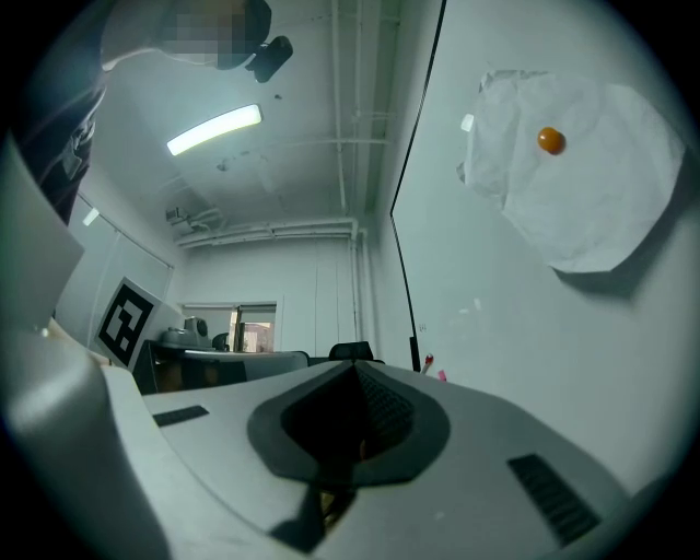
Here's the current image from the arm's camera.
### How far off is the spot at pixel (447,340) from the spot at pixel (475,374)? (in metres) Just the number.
0.107

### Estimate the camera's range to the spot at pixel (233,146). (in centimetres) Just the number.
154.6

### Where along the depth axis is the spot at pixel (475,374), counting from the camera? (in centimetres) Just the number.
24.6

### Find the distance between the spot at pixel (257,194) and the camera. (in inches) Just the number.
92.7

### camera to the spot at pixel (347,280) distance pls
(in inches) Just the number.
94.0

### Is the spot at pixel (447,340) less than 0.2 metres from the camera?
No.

